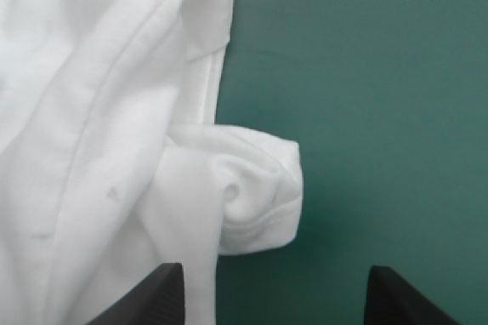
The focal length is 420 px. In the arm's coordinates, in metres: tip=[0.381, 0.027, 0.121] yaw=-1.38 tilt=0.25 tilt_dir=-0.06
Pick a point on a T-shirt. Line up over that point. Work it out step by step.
T-shirt: at (255, 191)
Where the gripper would land: (267, 253)
Error right in the image: about -0.005 m
Error up in the image: about 0.026 m
Image right, in the arm's axes = (cos(yaw), sin(yaw)) = (cos(-1.38), sin(-1.38)) = (0.190, -0.982)
Image up, in the arm's axes = (-sin(yaw), cos(yaw)) = (0.982, 0.190)
Move = error right * image right + error up * image up = -0.005 * (0.190, -0.982) + 0.026 * (0.982, 0.190) = (0.025, 0.010) m
Target = tip + move = (0.381, 0.027) + (0.025, 0.010) = (0.406, 0.037) m
Distance to move = sqrt(0.025^2 + 0.010^2) = 0.027 m
Lined up before the move (within 0.02 m)? 0.027 >= 0.02, so no
